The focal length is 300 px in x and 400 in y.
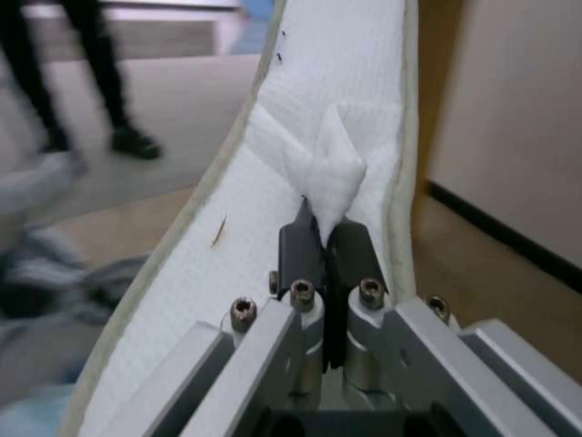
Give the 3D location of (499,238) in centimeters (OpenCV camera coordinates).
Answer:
(68.6, 5.0, 96.1)

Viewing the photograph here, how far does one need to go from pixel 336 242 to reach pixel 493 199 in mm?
1114

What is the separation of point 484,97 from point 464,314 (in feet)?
1.870

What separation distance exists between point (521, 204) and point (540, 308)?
0.284 meters

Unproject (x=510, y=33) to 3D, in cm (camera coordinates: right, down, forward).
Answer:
(65.6, -41.5, 87.1)

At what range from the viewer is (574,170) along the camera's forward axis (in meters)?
0.808

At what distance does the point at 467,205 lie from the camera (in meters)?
1.071

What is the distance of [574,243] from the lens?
83.6 centimetres

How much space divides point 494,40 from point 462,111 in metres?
0.183

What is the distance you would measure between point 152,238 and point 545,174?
119.3 centimetres

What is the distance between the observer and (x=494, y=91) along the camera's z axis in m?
0.933

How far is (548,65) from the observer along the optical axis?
81.0 cm

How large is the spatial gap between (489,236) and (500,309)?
274mm

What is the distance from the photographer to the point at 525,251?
2.977 ft

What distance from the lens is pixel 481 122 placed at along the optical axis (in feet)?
3.227

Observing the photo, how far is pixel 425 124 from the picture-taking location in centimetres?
84.3

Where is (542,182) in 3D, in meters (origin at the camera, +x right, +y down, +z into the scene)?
(0.755, -0.079, 0.874)

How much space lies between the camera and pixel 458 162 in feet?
3.527
